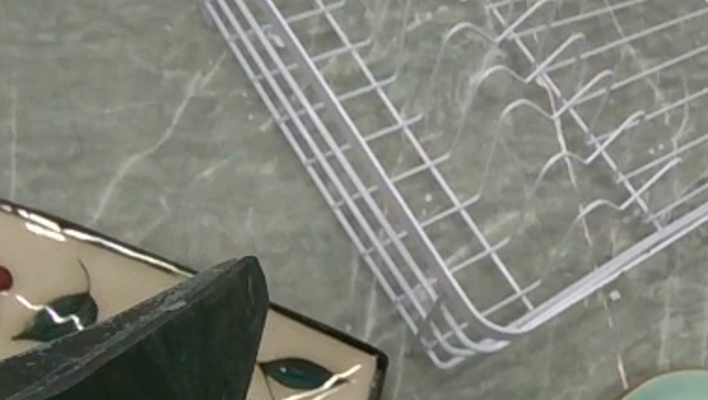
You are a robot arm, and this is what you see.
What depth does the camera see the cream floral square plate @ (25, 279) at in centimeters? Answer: 37.8
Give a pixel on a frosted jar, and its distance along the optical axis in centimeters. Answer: Not in frame
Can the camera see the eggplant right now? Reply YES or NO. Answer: NO
